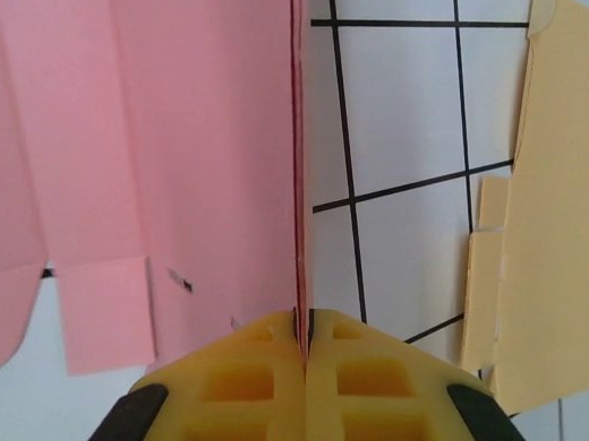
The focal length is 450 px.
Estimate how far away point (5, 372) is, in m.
0.175
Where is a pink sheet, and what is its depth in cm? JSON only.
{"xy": [116, 67], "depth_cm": 18.9}
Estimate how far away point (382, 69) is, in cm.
26.4
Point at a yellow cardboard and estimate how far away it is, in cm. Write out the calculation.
Location: (565, 288)
Edges: (555, 398), (585, 7)
Size in pixels = √((585 − 555)² + (398 − 7)²) = 392 px
True size ≈ 31.9 cm
Depth = focal length × true size ÷ size in pixels = 450 × 31.9 ÷ 392 = 36.6 cm
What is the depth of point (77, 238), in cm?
18.5
